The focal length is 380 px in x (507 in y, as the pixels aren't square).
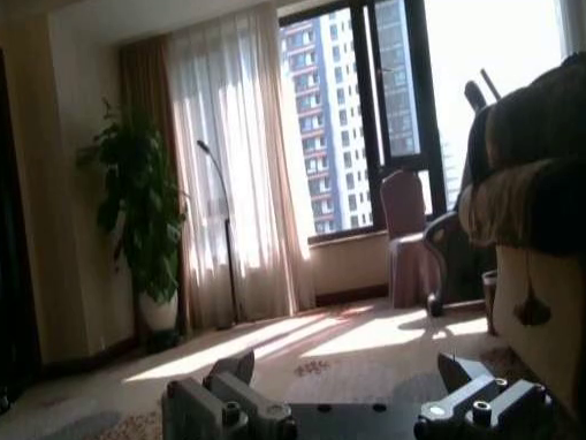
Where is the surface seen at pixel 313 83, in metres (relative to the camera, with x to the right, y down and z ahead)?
(0.226, -1.078, 4.008)

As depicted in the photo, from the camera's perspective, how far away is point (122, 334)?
3.694 meters

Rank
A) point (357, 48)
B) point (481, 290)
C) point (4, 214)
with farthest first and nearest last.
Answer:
point (357, 48)
point (4, 214)
point (481, 290)

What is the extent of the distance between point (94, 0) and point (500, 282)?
11.121 feet

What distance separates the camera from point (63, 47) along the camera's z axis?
345.0 cm

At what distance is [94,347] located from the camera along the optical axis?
3355 mm

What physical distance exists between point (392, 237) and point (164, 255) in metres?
2.077

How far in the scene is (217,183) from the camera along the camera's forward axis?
404.3cm

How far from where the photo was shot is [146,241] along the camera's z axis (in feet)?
10.814

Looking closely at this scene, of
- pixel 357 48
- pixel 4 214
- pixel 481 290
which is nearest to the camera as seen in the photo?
pixel 481 290

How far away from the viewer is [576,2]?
3.173 meters

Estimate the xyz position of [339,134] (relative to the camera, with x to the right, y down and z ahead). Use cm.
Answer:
(48.9, -67.2, 394.5)

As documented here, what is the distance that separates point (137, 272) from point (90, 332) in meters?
0.562

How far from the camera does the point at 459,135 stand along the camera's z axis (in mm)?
3589

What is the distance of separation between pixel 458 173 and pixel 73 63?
11.859ft

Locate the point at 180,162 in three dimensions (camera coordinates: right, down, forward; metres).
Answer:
(-1.178, -0.446, 4.079)

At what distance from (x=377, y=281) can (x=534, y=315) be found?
8.760 ft

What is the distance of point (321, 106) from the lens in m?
3.987

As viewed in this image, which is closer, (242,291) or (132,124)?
(132,124)

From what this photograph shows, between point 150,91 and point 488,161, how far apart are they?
11.349 ft

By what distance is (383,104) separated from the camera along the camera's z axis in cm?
358.4

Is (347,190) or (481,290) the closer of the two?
(481,290)

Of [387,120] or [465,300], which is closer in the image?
[465,300]
